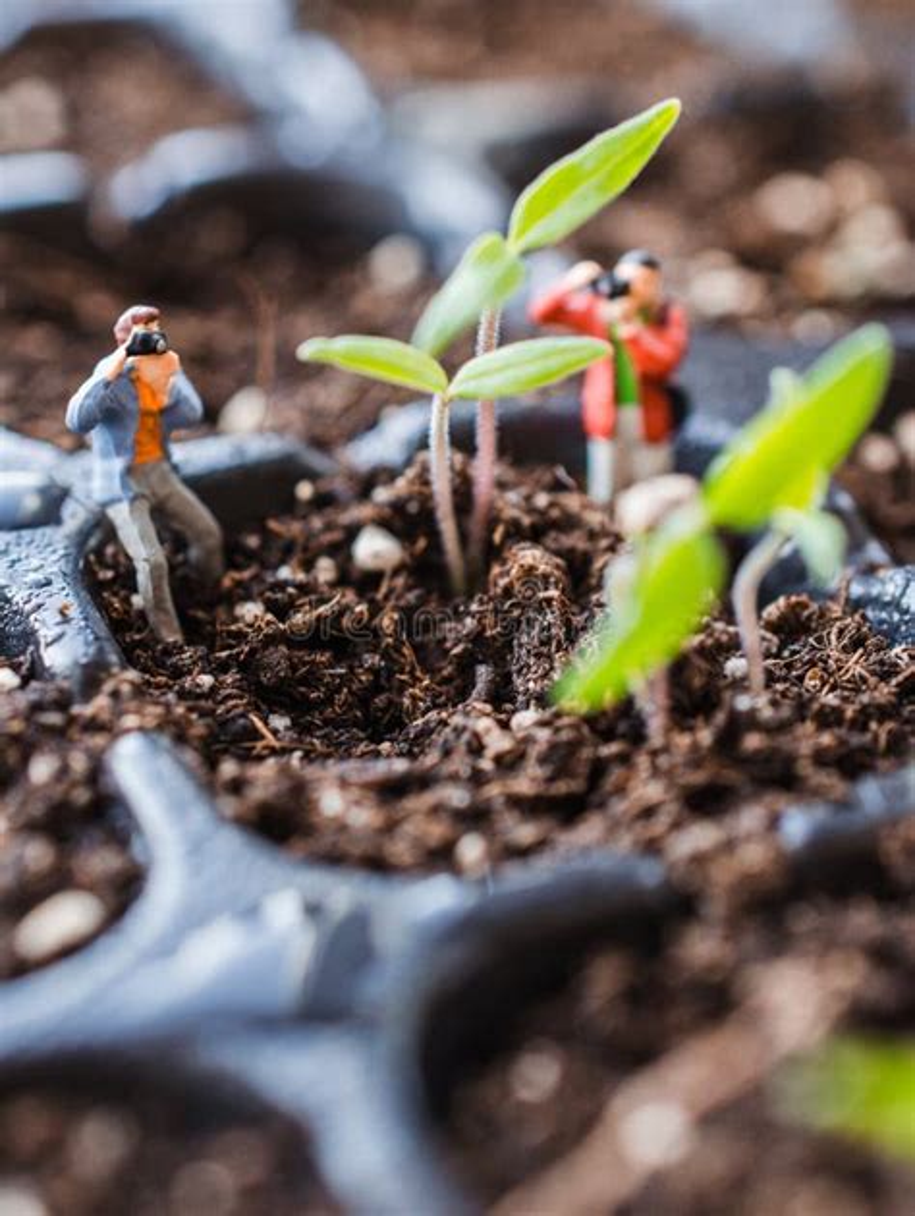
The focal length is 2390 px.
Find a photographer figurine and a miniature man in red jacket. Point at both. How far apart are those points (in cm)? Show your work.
Photographer figurine: pixel (141, 456), depth ≈ 14.4 cm
Miniature man in red jacket: pixel (628, 369), depth ≈ 15.4 cm
Offset in the image plane ≈ 3.1 cm
Depth offset = 15.4 - 14.4 = 1.0 cm
Distance = √(offset in the image plane² + depth offset²) = √(3.1² + 1.0²) = 3.3 cm
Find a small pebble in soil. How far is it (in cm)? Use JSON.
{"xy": [58, 925], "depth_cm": 12.3}
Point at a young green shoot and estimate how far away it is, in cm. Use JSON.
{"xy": [506, 265], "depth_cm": 13.7}
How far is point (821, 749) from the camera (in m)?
0.130
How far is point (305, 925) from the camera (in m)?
0.120
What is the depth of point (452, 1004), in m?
0.119
